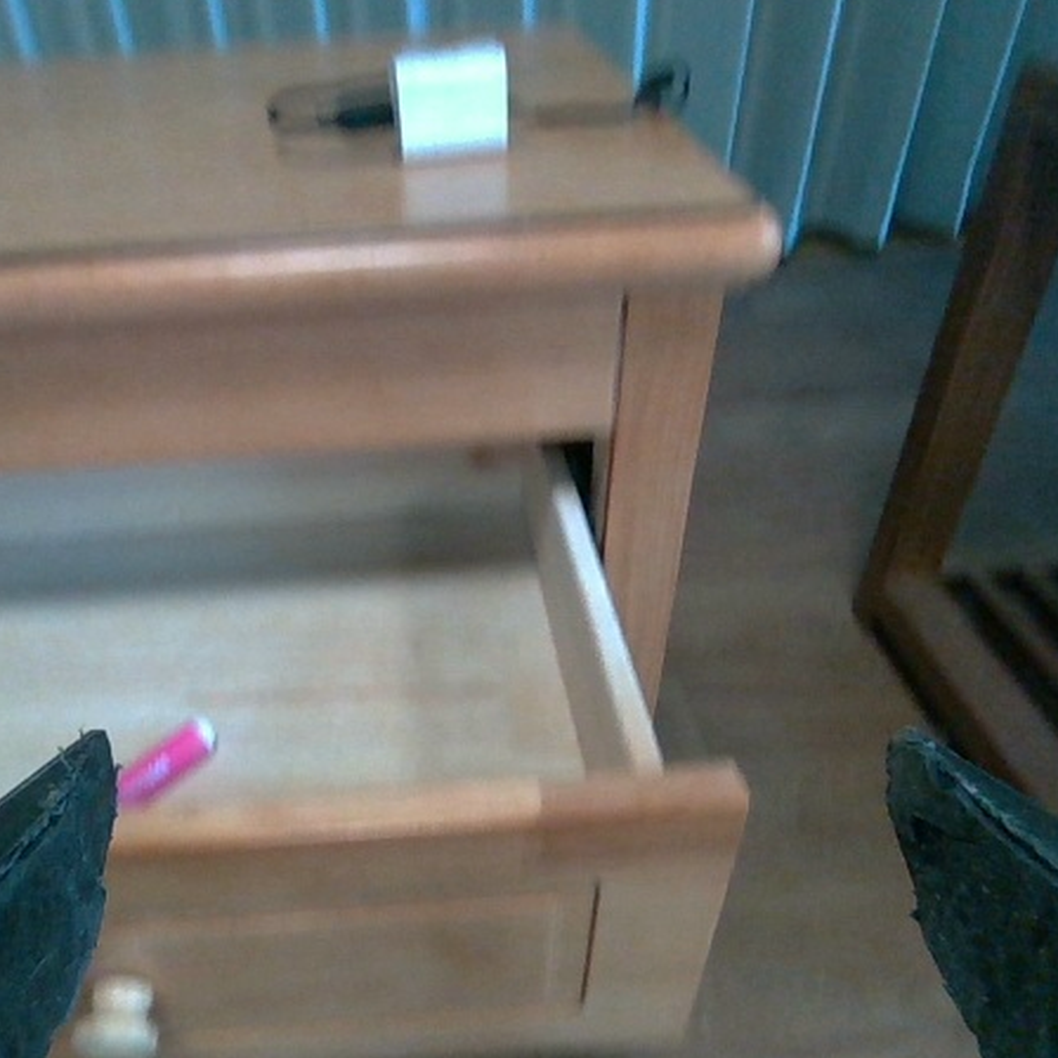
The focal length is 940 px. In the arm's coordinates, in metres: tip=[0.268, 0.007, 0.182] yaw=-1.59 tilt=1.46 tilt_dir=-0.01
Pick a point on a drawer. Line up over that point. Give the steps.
Drawer: pixel (440, 851)
Going straight down, the gripper lands: below the image
Offset right in the image ~ -0.010 m
Offset up in the image ~ 0.087 m
Image right, in the arm's axes = (cos(yaw), sin(yaw)) = (cos(-1.59), sin(-1.59)) = (-0.019, -1.000)
Image up, in the arm's axes = (-sin(yaw), cos(yaw)) = (1.000, -0.019)
Move = offset right * image right + offset up * image up = -0.010 * (-0.019, -1.000) + 0.087 * (1.000, -0.019) = (0.087, 0.008) m
Target = tip + move = (0.268, 0.007) + (0.087, 0.008) = (0.355, 0.015) m
Distance to move = sqrt(0.087**2 + 0.008**2) = 0.087 m
Lined up before the move (within 0.02 m)? 0.087 >= 0.02, so no
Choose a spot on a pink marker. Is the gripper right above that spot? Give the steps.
Pink marker: pixel (187, 747)
Going straight down, the gripper lands: below the image
Offset right in the image ~ -0.120 m
Offset up in the image ~ 0.206 m
Image right, in the arm's axes = (cos(yaw), sin(yaw)) = (cos(-1.59), sin(-1.59)) = (-0.019, -1.000)
Image up, in the arm's axes = (-sin(yaw), cos(yaw)) = (1.000, -0.019)
Move = offset right * image right + offset up * image up = -0.120 * (-0.019, -1.000) + 0.206 * (1.000, -0.019) = (0.208, 0.116) m
Target = tip + move = (0.268, 0.007) + (0.208, 0.116) = (0.476, 0.123) m
Distance to move = sqrt(0.208**2 + 0.116**2) = 0.238 m
Lined up (within 0.02 m)? 0.238 >= 0.02, so no
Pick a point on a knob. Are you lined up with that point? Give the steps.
Knob: pixel (114, 1035)
Going straight down, the gripper lands: below the image
Offset right in the image ~ -0.109 m
Offset up in the image ~ 0.069 m
Image right, in the arm's axes = (cos(yaw), sin(yaw)) = (cos(-1.59), sin(-1.59)) = (-0.019, -1.000)
Image up, in the arm's axes = (-sin(yaw), cos(yaw)) = (1.000, -0.019)
Move = offset right * image right + offset up * image up = -0.109 * (-0.019, -1.000) + 0.069 * (1.000, -0.019) = (0.071, 0.108) m
Target = tip + move = (0.268, 0.007) + (0.071, 0.108) = (0.339, 0.115) m
Distance to move = sqrt(0.071**2 + 0.108**2) = 0.129 m
Lined up (within 0.02 m)? 0.129 >= 0.02, so no
